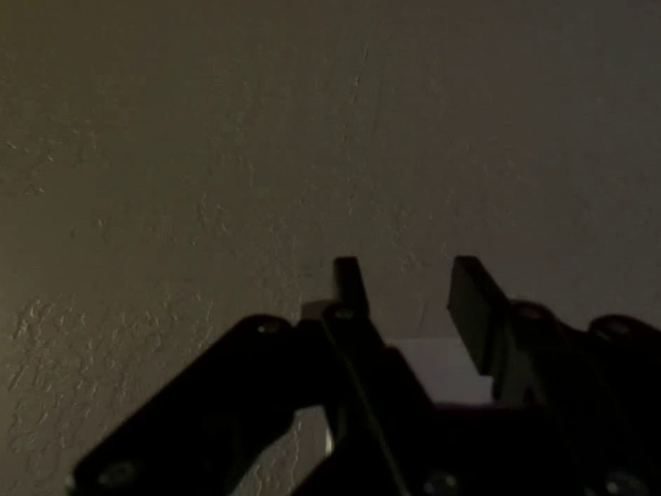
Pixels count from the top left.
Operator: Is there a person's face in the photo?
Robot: No, there isn't.
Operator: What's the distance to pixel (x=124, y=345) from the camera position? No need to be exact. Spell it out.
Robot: two hundred fifty-six millimetres
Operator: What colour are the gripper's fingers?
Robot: Black.
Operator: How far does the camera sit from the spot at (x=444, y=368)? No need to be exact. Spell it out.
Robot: two hundred twenty-six millimetres
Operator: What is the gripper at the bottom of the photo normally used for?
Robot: It is used for grasping and holding objects.
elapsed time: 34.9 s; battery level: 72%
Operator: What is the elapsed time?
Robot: 34.9 s
